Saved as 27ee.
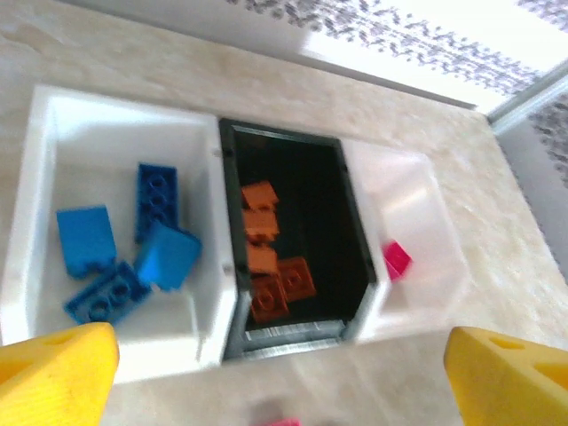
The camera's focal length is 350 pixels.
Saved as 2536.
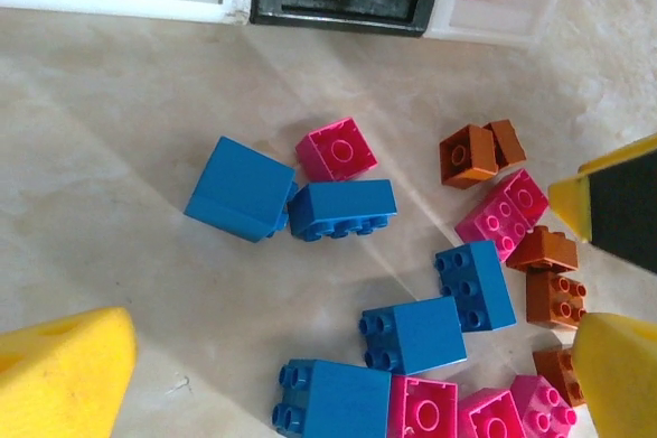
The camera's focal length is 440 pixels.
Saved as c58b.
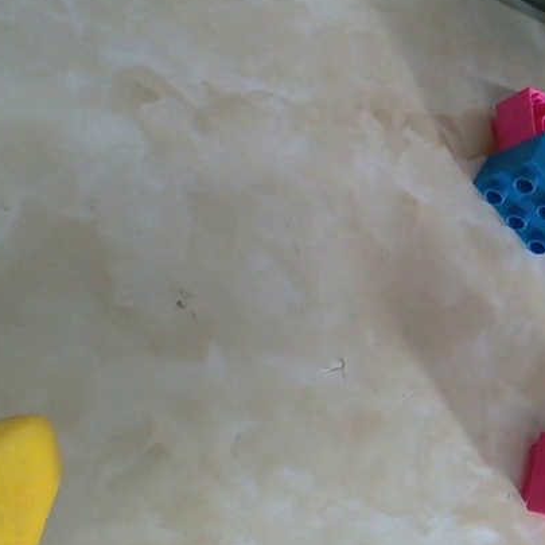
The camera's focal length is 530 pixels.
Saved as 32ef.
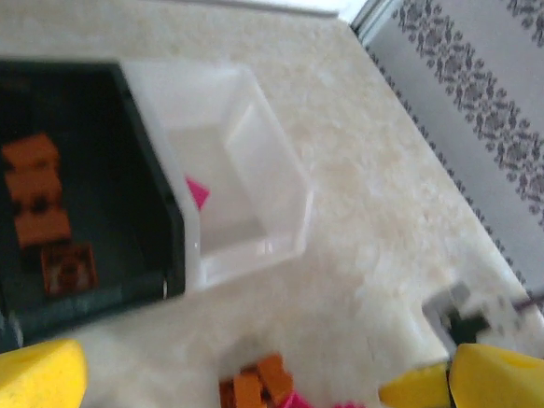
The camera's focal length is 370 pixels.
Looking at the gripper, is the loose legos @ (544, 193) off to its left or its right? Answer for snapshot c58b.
right
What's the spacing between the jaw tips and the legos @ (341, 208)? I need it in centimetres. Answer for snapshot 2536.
12.3 centimeters
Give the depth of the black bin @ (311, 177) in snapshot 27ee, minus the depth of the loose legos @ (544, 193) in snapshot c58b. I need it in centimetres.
13.0 centimeters
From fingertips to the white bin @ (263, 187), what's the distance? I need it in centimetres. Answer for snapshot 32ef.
27.2 centimeters
